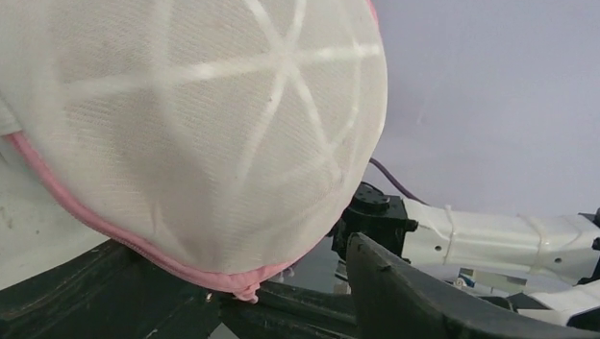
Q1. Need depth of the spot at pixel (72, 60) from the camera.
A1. 99 mm

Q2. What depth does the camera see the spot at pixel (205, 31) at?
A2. 113 mm

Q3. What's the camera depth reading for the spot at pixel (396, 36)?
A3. 708 mm

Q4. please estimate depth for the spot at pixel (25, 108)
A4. 96 mm

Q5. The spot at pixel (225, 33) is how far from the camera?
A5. 116 mm

